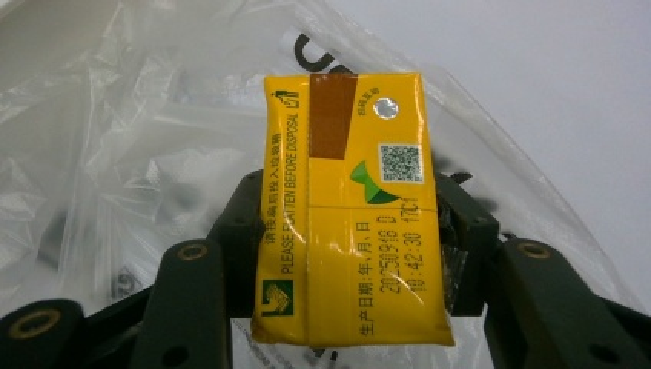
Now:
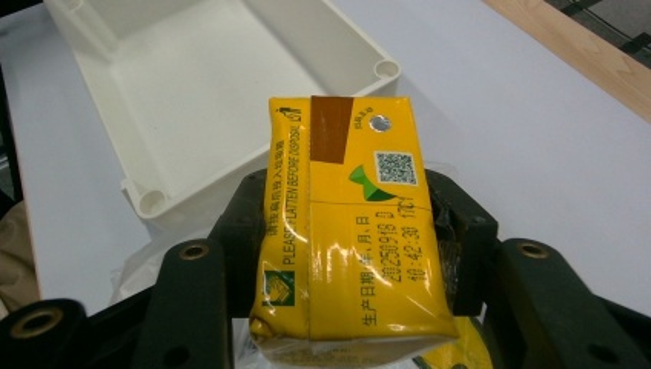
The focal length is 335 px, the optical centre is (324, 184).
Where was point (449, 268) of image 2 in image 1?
on the gripper
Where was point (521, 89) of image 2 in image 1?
out of view
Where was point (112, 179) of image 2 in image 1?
out of view
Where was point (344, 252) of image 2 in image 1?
moved
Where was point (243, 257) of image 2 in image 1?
on the gripper
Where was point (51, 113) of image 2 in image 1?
out of view
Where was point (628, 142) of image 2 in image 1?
out of view
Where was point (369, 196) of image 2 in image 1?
moved
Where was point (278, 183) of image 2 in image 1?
moved
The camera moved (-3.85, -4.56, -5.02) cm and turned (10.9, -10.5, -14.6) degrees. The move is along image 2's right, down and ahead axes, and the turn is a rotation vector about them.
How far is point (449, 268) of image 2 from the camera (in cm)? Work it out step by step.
Match in image 1: it moves with the camera, so can't triangulate
Depth by eye: about 8.0 cm
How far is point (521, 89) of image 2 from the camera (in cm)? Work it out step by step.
Match in image 1: out of view, so can't triangulate
Depth by eye: about 30.9 cm
